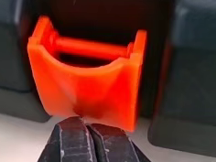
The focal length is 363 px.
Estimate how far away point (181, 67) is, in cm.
7.6
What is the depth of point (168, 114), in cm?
9.4
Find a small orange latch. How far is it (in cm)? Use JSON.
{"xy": [88, 77], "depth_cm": 7.5}
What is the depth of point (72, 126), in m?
0.09
